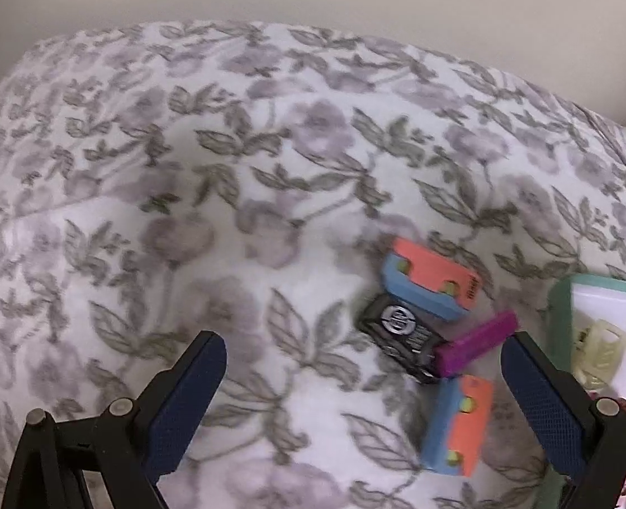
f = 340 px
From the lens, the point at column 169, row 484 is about 19.1 centimeters away.
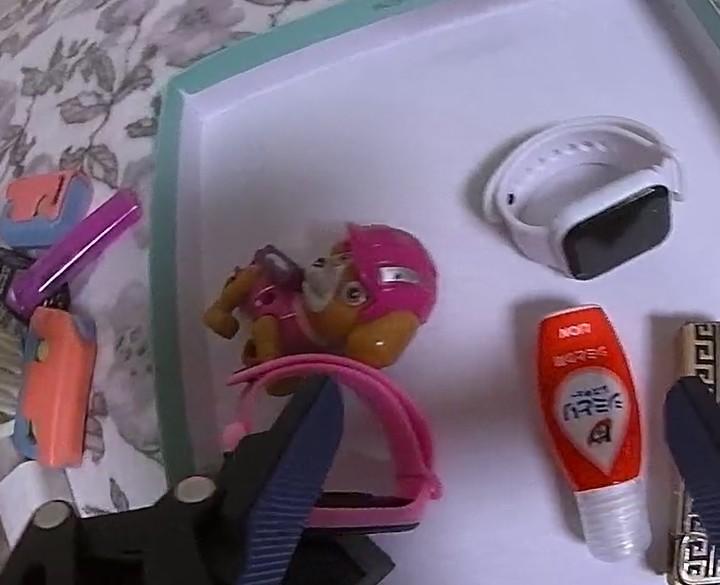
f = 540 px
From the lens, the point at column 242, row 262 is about 21.9 centimeters away.
